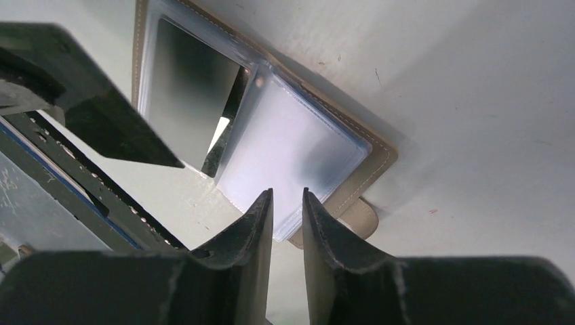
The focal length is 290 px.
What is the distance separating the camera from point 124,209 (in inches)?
12.00

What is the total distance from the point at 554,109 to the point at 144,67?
0.195 m

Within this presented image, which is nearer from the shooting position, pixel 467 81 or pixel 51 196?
pixel 467 81

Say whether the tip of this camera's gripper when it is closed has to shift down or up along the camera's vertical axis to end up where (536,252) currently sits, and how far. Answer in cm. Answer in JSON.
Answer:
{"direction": "down", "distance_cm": 2.7}

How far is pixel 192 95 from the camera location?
16.3cm

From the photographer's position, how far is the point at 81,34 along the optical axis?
0.649 ft

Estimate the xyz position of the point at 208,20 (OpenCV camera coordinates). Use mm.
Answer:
(-41, -71, 145)

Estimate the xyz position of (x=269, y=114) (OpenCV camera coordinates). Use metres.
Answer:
(-0.011, -0.025, 0.150)

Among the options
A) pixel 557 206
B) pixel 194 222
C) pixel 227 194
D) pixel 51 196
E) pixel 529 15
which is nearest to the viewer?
pixel 529 15

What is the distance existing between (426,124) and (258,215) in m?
0.086

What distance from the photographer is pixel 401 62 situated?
123 mm

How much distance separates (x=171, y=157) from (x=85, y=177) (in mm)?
223

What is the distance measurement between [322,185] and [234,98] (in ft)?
0.214

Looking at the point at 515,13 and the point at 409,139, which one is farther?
the point at 409,139

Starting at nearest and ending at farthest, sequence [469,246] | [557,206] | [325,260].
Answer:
[325,260], [557,206], [469,246]

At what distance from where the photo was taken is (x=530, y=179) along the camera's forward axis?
125mm

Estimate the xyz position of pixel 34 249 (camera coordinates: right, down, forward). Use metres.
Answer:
(-0.491, 0.167, 0.556)

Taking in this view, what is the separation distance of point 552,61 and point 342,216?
4.50 inches

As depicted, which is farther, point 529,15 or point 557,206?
point 557,206

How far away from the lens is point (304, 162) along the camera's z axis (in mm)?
154

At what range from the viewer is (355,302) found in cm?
4.5

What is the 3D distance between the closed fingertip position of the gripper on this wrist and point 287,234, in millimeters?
47

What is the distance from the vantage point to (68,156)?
0.972ft

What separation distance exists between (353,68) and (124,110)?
0.099 metres

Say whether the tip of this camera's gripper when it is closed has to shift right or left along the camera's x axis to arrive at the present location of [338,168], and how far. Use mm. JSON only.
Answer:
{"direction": "right", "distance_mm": 26}

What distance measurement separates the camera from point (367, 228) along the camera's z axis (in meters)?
0.173

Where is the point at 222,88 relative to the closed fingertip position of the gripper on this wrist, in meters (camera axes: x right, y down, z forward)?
(-0.034, -0.056, 0.003)
